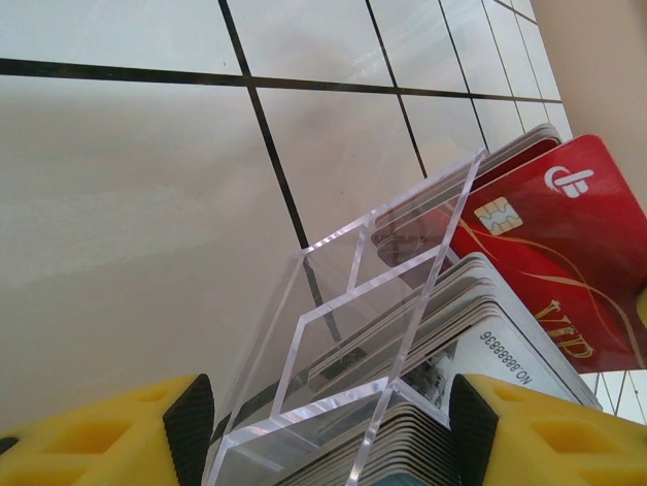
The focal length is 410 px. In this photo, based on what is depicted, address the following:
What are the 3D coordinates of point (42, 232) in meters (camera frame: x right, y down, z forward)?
(-0.062, -0.002, 0.090)

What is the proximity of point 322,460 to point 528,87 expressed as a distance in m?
0.429

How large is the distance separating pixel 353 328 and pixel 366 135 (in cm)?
11.3

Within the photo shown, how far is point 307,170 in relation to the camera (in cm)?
15.3

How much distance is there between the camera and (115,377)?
93 millimetres

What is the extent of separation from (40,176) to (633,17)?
2.112ft

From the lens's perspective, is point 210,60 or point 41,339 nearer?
point 41,339

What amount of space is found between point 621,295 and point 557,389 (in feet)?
0.102

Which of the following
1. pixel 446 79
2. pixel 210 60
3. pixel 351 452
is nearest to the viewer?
pixel 351 452

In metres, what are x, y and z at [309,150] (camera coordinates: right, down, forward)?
(-0.005, -0.036, 0.157)

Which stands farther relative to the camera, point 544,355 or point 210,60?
point 210,60

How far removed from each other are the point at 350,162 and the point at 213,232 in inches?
2.97

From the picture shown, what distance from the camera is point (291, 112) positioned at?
0.505ft

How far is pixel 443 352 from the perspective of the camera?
0.089 meters

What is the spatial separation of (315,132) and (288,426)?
0.112 m

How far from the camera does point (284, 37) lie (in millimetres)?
161

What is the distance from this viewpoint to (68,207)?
94 mm

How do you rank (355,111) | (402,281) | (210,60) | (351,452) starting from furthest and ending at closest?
(355,111), (210,60), (402,281), (351,452)

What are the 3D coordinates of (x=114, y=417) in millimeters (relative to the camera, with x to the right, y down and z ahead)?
(-37, 31, 72)

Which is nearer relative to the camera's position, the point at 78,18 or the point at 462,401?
the point at 462,401

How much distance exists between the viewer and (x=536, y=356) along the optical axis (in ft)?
0.322

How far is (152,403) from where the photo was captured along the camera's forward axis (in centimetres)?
7.6

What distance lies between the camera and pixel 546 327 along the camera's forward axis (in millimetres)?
116
